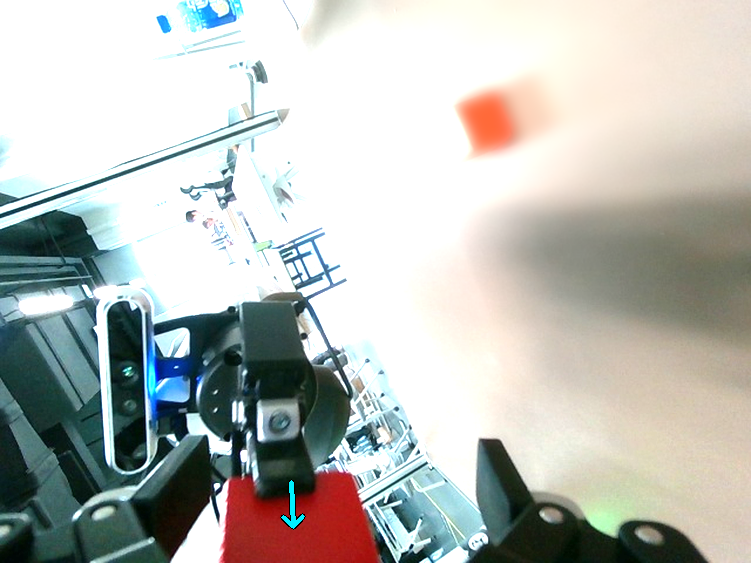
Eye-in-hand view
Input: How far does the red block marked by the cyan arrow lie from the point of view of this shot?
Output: About 13.7 centimeters.
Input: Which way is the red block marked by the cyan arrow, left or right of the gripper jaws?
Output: My answer: left.
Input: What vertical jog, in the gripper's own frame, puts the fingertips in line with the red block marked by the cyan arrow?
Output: Go 1.1 centimeters down.
